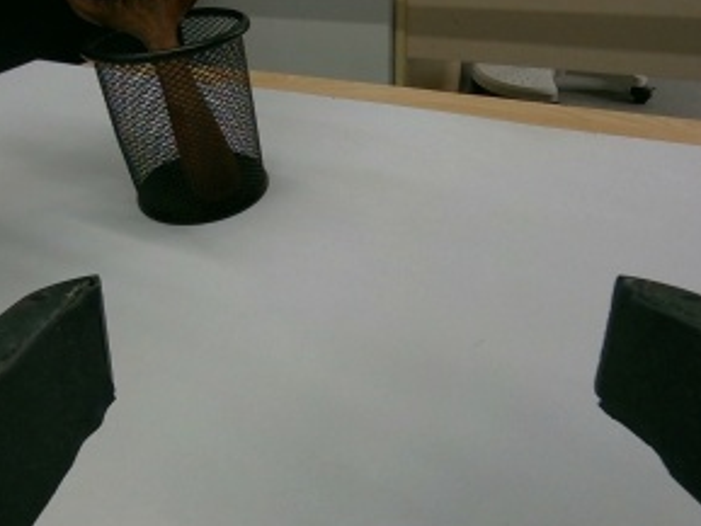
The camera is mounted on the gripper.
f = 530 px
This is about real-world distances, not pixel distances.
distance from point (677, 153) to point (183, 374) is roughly 0.325 m
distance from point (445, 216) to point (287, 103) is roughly 0.214 m
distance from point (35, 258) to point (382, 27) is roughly 1.335 m
